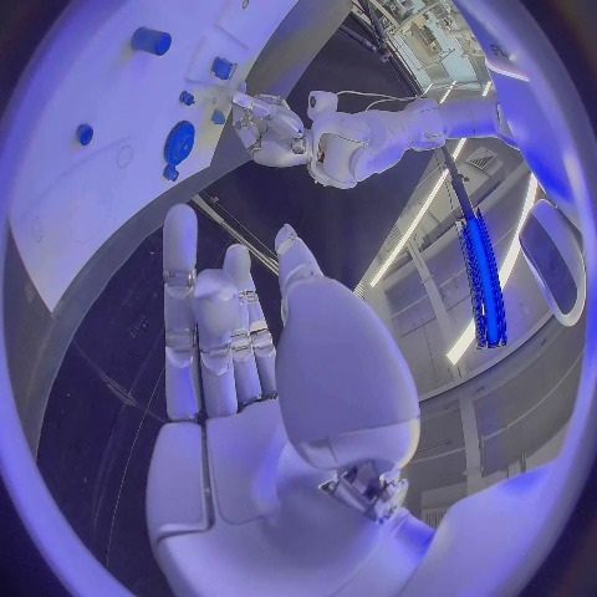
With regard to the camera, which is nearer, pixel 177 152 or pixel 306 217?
pixel 177 152

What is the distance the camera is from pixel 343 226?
45.18 inches

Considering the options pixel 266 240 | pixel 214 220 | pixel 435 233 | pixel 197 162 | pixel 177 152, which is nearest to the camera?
pixel 177 152

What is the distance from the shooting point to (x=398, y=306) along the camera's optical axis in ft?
8.702

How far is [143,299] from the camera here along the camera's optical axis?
55.7 cm

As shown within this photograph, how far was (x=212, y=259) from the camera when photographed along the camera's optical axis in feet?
2.421

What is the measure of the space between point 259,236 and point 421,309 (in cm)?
269.9

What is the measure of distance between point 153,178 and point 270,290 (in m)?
0.730

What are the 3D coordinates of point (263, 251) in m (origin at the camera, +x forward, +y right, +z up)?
(0.947, -0.170, 0.215)

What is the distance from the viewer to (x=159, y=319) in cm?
58.8

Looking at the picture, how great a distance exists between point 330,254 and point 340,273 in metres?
0.176

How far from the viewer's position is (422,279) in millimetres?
2023

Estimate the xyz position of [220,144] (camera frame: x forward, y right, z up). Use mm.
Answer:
(311, -168, 289)

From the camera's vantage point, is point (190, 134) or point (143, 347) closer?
point (190, 134)

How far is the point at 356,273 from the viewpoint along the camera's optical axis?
1.365 m

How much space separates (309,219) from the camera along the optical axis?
1091mm

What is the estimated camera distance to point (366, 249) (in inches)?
49.45

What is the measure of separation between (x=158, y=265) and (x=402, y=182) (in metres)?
1.639

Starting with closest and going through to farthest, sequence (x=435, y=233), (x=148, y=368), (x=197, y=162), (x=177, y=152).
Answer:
(x=177, y=152), (x=197, y=162), (x=148, y=368), (x=435, y=233)

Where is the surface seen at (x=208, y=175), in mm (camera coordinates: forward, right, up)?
(358, -217, 253)

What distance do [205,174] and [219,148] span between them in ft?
0.203

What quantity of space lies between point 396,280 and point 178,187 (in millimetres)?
3319

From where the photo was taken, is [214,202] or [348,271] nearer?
[214,202]
